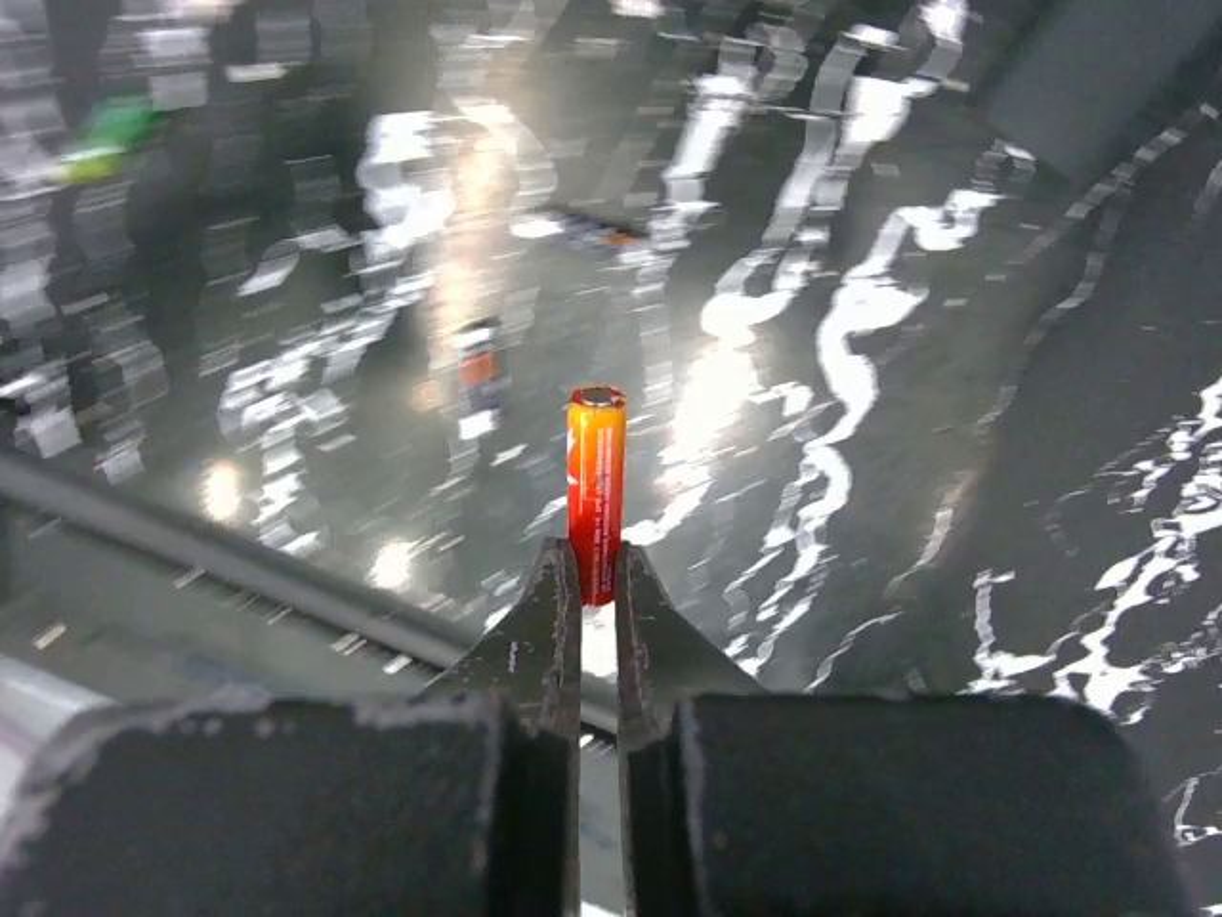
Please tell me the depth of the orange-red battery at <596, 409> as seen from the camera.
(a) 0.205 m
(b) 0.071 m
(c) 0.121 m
(c)
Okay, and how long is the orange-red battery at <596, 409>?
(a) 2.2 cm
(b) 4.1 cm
(b)
